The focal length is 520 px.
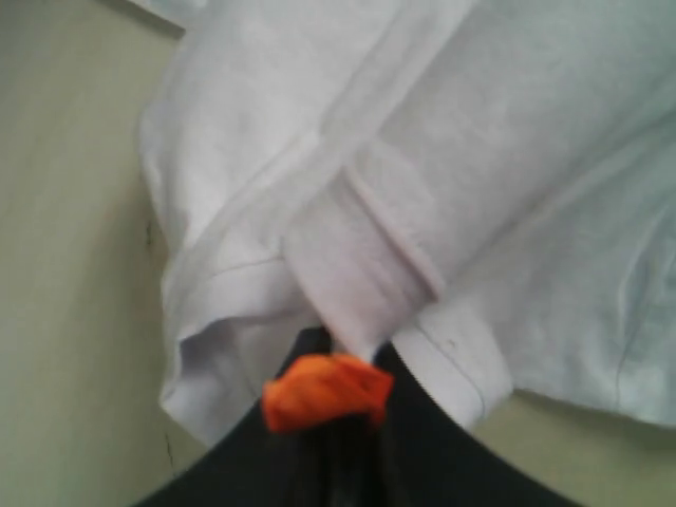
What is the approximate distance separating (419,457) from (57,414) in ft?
0.927

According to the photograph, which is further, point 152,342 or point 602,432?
point 152,342

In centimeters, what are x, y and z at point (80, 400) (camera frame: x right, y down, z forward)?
(-13.8, 9.2, 28.4)

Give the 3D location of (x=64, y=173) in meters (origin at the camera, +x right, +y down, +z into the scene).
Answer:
(-0.137, -0.029, 0.266)

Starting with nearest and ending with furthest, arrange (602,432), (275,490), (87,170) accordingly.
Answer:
1. (275,490)
2. (602,432)
3. (87,170)

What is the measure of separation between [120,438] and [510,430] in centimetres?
20.1

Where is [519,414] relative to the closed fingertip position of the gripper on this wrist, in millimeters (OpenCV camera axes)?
(81, 51, 116)

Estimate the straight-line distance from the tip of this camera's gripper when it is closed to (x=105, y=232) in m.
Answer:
0.192

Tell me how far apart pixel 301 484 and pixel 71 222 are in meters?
0.245

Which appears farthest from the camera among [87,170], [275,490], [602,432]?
[87,170]

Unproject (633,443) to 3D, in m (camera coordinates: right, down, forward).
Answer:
(0.131, 0.094, 0.231)

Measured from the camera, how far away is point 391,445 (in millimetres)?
72

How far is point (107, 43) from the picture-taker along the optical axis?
9.91 inches

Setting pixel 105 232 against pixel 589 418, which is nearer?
pixel 589 418

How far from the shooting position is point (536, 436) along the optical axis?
0.236 m

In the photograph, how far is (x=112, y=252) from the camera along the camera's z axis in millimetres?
267

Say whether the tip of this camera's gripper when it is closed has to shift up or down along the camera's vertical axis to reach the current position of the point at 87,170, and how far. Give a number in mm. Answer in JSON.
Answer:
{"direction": "up", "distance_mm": 62}

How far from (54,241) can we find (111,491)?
14.1 centimetres

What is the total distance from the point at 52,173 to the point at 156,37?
0.089 metres

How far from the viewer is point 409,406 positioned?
3.26 inches

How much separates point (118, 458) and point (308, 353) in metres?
0.236

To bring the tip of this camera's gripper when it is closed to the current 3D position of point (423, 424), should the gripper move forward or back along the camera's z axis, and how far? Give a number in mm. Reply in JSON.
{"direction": "back", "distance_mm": 42}

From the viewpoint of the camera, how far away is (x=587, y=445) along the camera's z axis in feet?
0.767

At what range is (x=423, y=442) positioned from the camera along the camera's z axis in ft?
0.238

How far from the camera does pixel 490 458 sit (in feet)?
0.226

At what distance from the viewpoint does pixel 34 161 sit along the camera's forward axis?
268 mm

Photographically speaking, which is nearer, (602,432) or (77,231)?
(602,432)
